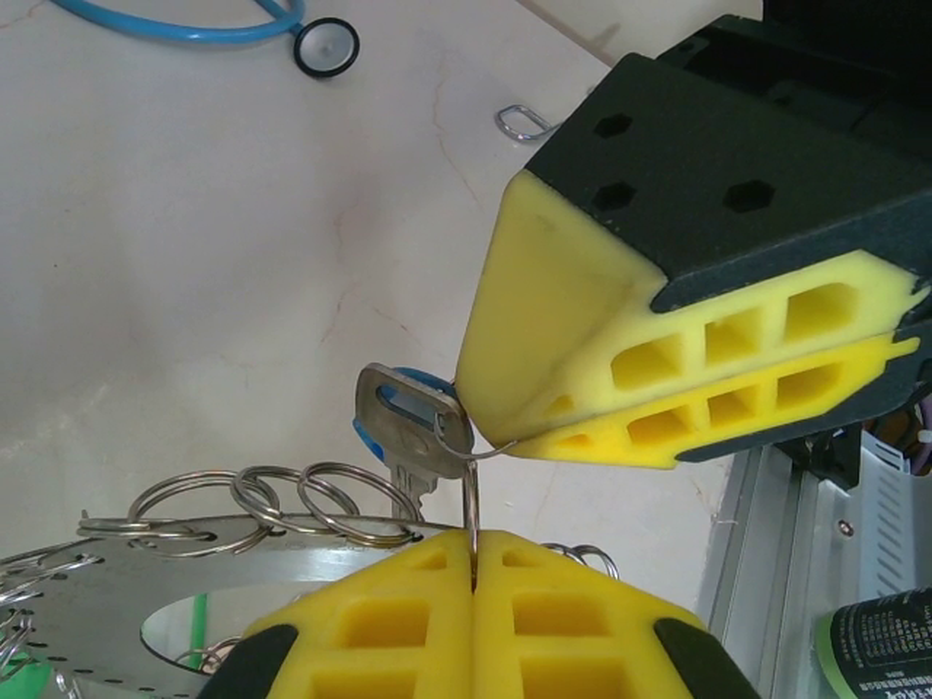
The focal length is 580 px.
For a straight-on approach to the blue stethoscope at 325,42, shift the end effector 103 mm left and 92 mm up.
Only counting the approach direction, the silver key at 399,423 is forward of the fingertip plane by 18 mm.
Only counting the approach direction, the blue stethoscope at 325,42 is forward of the fingertip plane by 378 mm.
To line the gripper up with the silver key at 399,423, it needs to move 14 mm left.
